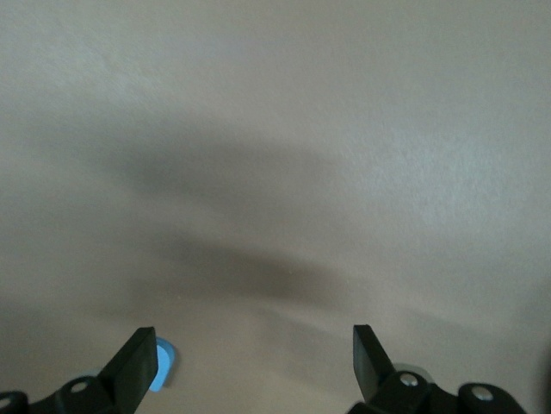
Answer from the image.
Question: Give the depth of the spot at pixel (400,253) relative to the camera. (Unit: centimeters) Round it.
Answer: 20 centimeters

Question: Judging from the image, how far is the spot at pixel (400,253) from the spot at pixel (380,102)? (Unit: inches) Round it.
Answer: 4 inches

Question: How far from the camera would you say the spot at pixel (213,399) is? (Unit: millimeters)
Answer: 226 millimeters

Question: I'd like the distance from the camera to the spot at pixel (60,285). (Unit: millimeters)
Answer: 225 millimeters

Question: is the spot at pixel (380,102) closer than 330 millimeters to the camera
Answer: Yes

